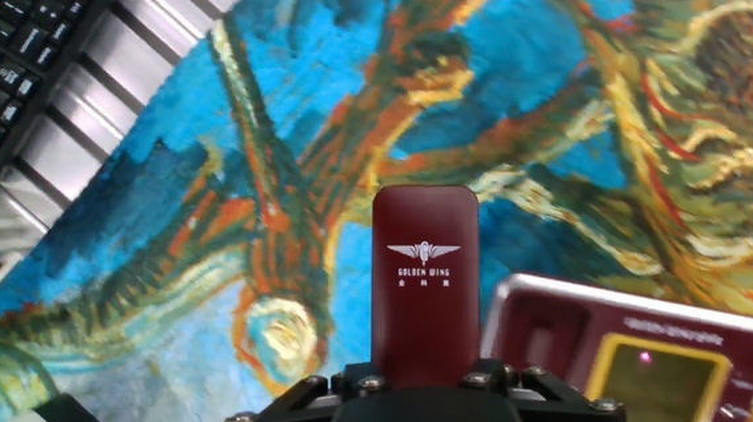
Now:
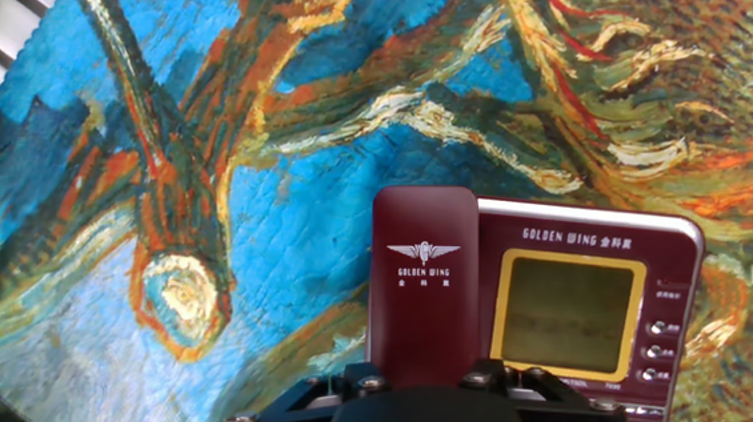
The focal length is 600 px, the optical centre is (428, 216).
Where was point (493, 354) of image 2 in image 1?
hidden
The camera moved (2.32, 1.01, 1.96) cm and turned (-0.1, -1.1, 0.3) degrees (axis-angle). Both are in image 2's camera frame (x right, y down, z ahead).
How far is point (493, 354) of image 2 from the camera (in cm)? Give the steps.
In image 1: hidden, so can't triangulate
Depth ≈ 32.2 cm
